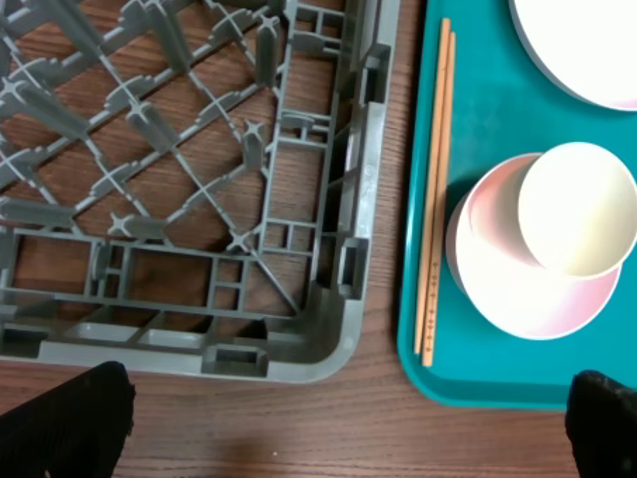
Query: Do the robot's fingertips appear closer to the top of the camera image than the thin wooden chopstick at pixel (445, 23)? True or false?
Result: false
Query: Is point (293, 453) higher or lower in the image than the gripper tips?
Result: lower
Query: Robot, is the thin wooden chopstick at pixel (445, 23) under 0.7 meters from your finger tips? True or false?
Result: true
